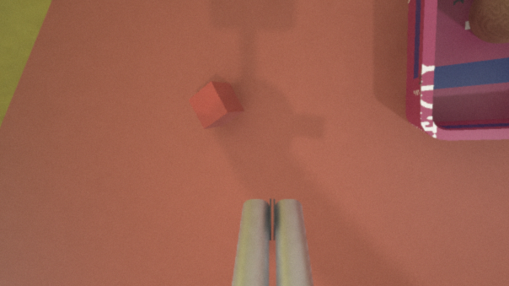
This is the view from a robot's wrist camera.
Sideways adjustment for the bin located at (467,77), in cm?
About 13.8 centimeters right.
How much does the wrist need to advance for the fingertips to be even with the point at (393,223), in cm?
I'd say 6.1 centimeters.
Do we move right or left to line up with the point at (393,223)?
Looks like right.
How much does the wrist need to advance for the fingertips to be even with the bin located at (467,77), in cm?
Approx. 9.1 centimeters.
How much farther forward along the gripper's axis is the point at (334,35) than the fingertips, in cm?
Approx. 14.0 centimeters.
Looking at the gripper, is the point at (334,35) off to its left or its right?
My answer: right.
